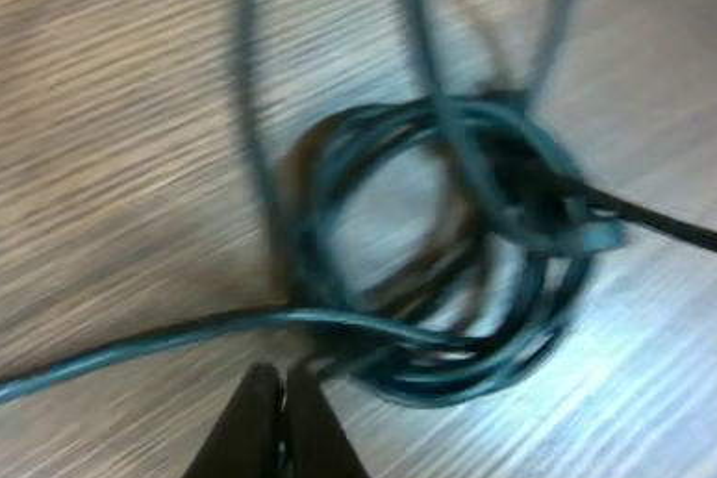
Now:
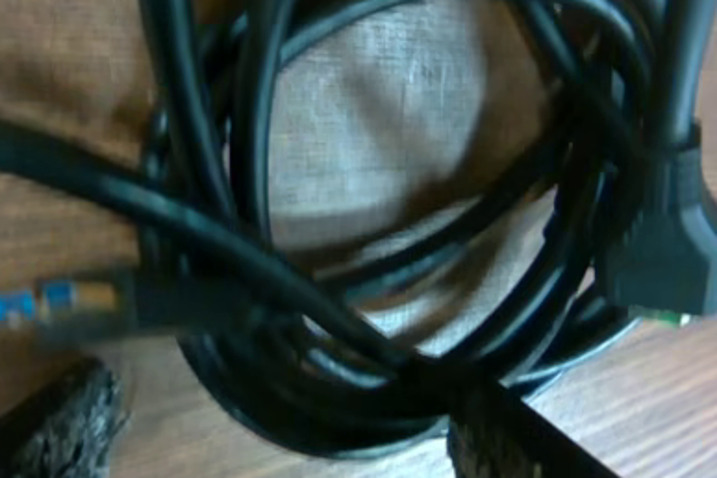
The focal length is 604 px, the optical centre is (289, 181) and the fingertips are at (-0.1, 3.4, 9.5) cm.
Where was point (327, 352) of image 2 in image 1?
[427, 354]
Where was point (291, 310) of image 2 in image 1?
[392, 340]
